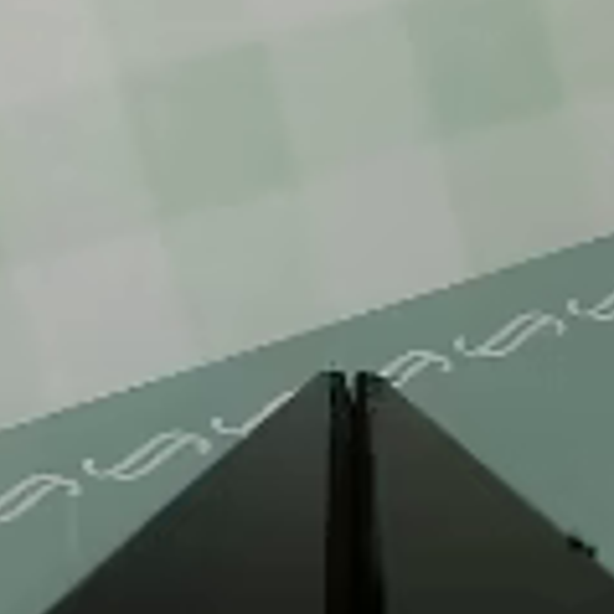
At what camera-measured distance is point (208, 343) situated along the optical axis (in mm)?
331

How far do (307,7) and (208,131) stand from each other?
0.04m

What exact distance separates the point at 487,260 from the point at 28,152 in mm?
127

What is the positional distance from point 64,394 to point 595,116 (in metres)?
0.16

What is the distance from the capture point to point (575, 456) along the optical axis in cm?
35.3

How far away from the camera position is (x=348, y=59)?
0.33 m

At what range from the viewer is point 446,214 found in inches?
13.38

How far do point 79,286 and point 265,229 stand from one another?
5.0 cm

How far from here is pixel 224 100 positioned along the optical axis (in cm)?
32.5

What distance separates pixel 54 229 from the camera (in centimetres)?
32.1

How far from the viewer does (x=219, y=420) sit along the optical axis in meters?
0.33

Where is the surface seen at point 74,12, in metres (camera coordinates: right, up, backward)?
(-0.059, 0.075, -0.316)

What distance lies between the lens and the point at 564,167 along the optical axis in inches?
13.58

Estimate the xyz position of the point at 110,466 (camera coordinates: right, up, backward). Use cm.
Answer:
(-5.1, -4.1, -32.9)

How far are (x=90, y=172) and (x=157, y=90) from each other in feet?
0.09

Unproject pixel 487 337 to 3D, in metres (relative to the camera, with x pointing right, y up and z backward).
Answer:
(0.050, -0.009, -0.345)

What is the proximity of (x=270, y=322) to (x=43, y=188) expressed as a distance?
69 millimetres

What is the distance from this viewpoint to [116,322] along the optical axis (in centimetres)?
32.6
